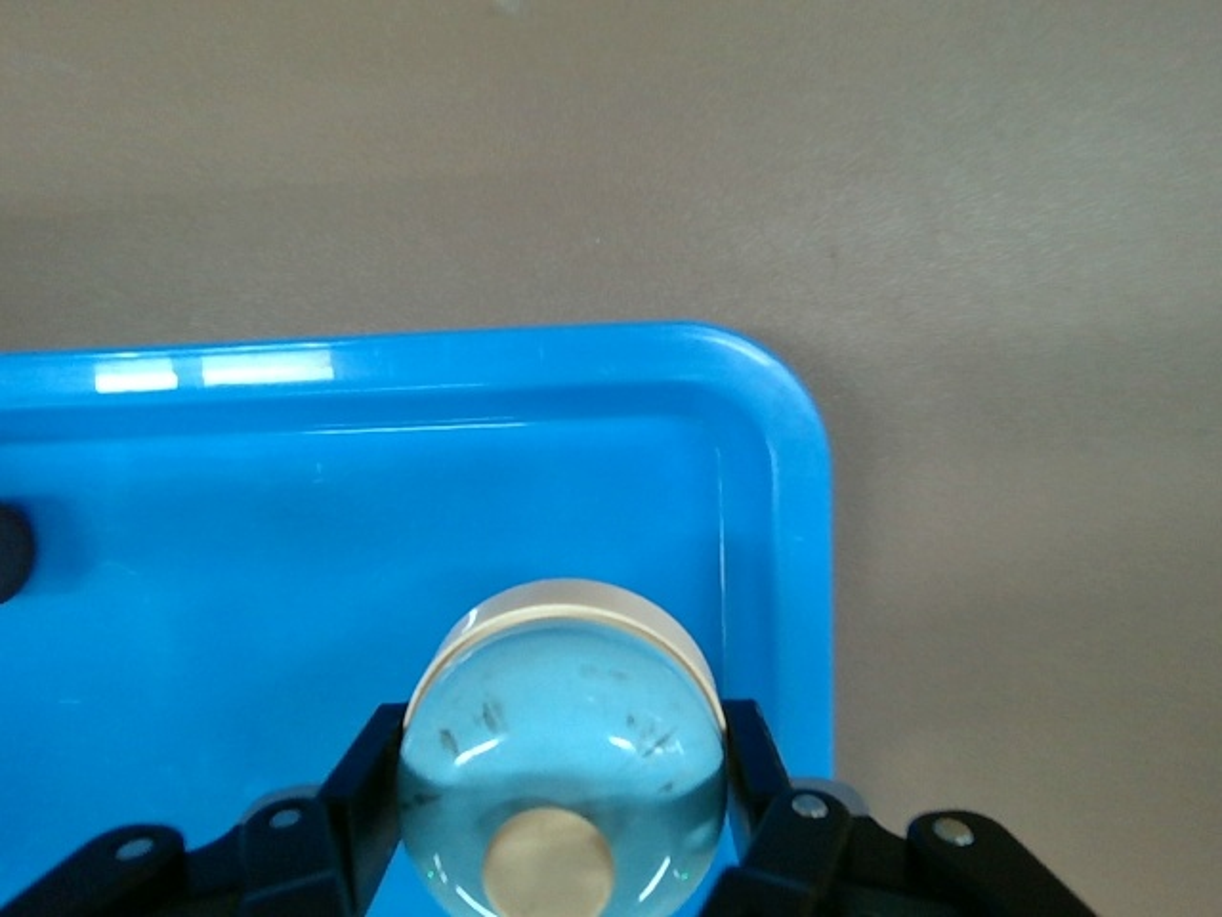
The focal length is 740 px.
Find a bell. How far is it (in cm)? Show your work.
Position in the image: (564, 736)
Edges: (401, 747), (726, 747)
Size in pixels = 726 − 401 = 325 px
Real size ≈ 5.4 cm
Depth = focal length × real size / size in pixels = 740 × 5.4 / 325 = 12.3 cm
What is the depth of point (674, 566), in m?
0.21
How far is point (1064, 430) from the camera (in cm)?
20.3
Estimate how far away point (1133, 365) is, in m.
0.20
